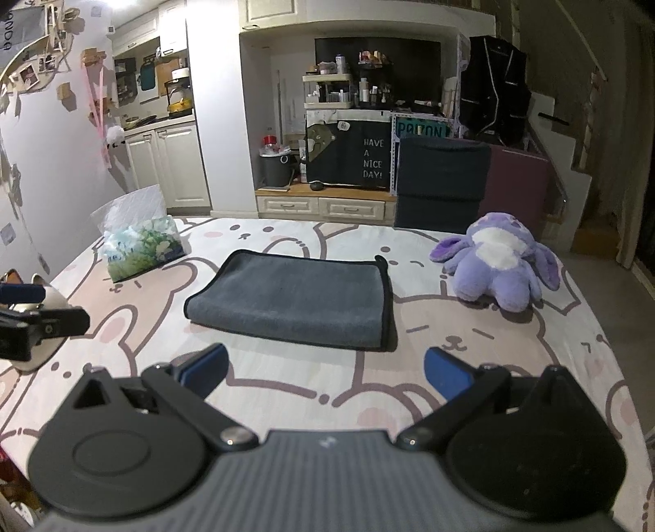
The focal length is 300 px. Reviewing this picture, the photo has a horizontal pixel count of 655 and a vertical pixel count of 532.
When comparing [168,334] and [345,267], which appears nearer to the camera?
[168,334]

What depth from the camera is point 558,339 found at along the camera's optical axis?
365 millimetres

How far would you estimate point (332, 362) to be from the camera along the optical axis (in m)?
0.373

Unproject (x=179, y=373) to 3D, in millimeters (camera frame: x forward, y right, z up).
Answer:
(93, -51, -33)

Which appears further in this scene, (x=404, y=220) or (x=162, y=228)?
(x=404, y=220)

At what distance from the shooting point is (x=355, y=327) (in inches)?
15.03

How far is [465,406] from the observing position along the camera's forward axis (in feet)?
0.215

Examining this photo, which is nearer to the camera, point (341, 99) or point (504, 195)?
point (504, 195)

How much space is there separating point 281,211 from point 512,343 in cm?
210.7

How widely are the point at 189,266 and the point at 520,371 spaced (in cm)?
59.4

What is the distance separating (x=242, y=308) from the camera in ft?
1.389

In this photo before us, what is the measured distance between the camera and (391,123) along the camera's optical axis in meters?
1.802

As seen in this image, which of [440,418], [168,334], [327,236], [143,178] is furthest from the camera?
[143,178]

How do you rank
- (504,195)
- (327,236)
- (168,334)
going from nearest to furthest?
(168,334) < (327,236) < (504,195)

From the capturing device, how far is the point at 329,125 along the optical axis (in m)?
1.920

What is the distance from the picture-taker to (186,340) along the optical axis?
404 mm

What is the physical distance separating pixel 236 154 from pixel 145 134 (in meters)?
0.938

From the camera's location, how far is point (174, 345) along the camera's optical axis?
0.396 meters

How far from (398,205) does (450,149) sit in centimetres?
32.0

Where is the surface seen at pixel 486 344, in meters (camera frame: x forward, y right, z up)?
(0.377, 0.223, -0.092)

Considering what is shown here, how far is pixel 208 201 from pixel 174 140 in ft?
2.033

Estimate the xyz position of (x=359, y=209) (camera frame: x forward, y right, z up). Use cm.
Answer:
(214.2, 23.7, 49.2)

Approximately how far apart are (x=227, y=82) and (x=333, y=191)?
1.130m
